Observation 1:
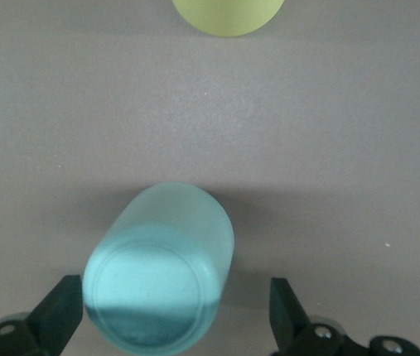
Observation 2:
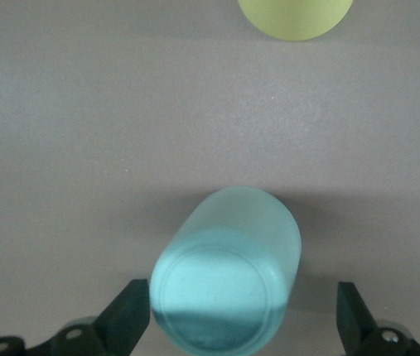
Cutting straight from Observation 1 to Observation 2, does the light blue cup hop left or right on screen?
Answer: Right
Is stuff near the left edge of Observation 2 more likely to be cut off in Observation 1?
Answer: Yes
